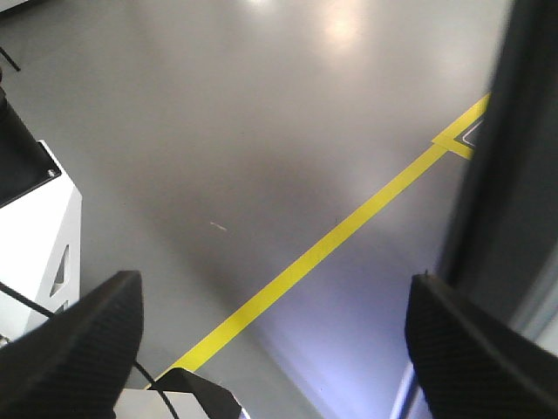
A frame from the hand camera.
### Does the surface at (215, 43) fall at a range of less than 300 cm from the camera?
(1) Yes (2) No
1

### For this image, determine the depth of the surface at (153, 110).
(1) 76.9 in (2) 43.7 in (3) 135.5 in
1

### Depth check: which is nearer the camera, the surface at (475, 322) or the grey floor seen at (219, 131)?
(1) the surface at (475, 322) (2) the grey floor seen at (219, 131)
1

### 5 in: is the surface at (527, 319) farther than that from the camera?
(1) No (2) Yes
2

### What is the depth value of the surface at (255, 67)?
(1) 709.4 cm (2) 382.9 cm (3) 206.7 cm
3

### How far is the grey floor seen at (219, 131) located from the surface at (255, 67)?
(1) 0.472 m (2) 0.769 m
1

